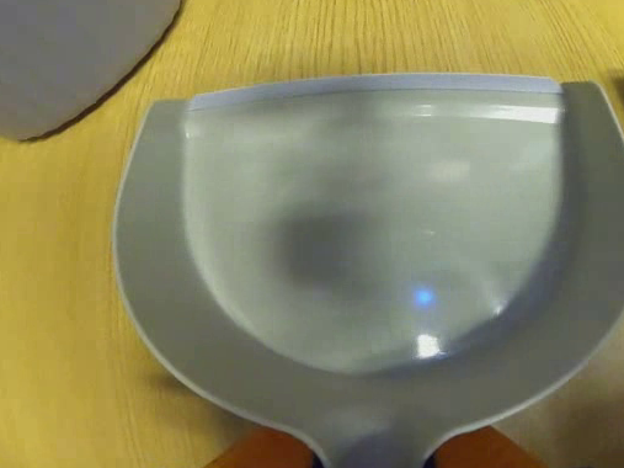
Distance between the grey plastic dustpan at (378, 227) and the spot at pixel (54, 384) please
19.9cm.
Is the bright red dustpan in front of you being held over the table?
The dustpan over the table is grey, not bright red.
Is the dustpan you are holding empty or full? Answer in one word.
Empty
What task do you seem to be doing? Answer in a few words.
Holding or moving a dustpan
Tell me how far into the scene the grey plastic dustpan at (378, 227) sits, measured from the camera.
14.9cm.
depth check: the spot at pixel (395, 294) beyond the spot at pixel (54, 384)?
No.
